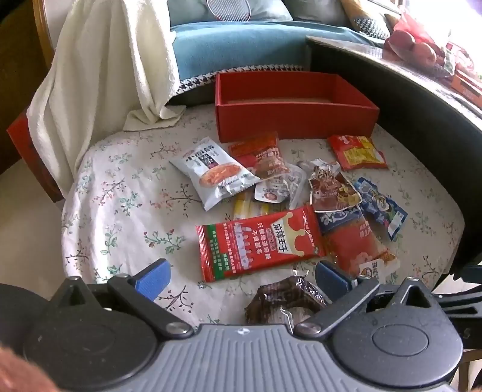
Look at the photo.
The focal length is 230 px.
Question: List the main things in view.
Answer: Red box, assorted packets, speckled table, cream cloth, cushions, black gripper

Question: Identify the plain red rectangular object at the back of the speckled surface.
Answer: It is a red box.

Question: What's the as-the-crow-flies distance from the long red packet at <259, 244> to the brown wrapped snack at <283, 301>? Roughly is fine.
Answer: Just about 6 centimeters.

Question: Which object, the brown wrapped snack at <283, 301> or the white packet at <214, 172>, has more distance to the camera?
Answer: I think the white packet.

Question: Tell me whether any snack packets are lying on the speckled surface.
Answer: Yes, there are several packets lying on it.

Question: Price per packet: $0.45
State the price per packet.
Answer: The price per packet is $0.45.

